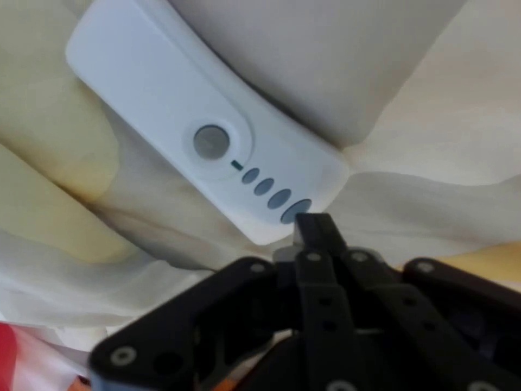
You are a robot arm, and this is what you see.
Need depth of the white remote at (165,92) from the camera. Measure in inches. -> 6 in
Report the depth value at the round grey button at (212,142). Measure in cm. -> 17 cm
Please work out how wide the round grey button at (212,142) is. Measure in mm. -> 15 mm
